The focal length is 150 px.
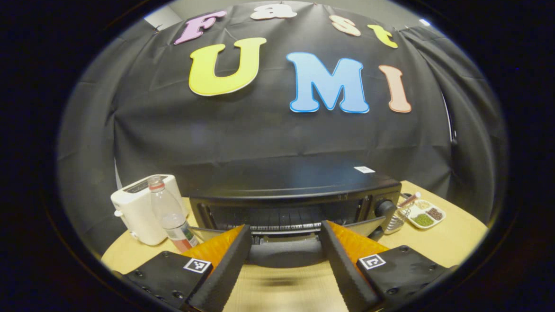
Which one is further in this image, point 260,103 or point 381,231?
point 260,103

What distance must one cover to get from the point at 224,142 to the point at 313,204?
0.44 m

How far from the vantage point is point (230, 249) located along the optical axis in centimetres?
9.3

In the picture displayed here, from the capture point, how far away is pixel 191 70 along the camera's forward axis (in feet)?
1.57

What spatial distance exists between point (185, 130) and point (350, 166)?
58.7 centimetres

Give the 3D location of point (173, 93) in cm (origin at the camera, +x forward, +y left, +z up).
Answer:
(48.6, 45.0, 30.6)

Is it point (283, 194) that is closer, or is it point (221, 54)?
point (283, 194)

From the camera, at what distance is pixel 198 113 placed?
51.5cm

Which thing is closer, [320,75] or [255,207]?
[255,207]

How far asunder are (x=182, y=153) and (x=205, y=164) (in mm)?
120

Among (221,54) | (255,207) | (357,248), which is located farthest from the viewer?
(221,54)

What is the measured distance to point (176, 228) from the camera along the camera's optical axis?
0.691ft

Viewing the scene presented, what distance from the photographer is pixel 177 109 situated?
0.50 m

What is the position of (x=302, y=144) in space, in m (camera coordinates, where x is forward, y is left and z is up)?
(0.555, -0.092, 0.050)

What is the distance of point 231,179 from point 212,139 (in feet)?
1.10

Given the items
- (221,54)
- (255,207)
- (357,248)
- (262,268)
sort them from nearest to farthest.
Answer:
(357,248), (255,207), (262,268), (221,54)

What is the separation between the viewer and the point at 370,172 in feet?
0.84

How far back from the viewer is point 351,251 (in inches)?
3.13

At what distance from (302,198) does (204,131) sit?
490mm

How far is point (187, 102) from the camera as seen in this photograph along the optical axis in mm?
501

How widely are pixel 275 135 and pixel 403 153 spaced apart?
25.95 inches

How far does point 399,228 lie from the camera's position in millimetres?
266

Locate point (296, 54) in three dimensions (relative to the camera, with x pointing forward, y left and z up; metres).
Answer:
(0.505, -0.076, 0.489)
